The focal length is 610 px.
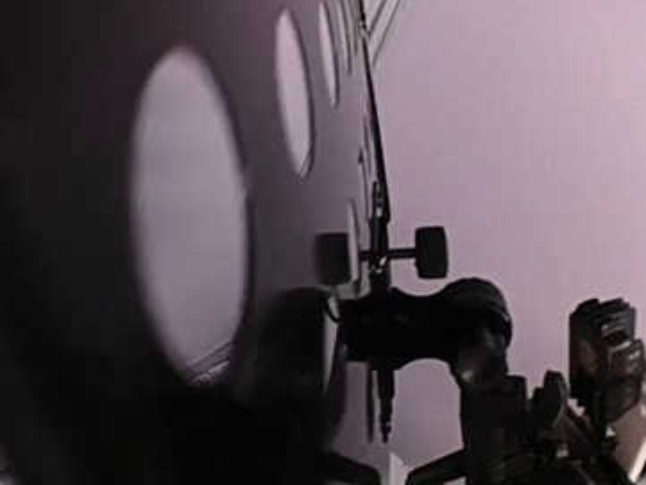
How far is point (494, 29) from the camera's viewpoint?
27.30 inches

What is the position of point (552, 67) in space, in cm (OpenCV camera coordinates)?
(27.1, -20.9, 67.2)

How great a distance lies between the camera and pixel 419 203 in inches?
30.74

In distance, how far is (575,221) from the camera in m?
0.69

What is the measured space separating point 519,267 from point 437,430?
258 mm

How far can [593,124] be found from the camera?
663mm

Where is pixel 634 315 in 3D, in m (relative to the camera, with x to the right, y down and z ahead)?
(0.140, 0.031, 0.249)

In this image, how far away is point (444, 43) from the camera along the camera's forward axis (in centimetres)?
72.4

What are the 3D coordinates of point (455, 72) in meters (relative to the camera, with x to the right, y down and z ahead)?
(0.164, -0.211, 0.726)

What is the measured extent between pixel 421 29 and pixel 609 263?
0.37 metres

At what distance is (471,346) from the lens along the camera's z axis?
24.8 centimetres

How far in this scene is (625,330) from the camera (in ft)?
0.80

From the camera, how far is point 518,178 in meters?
0.72

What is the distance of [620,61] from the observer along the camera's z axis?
2.078ft
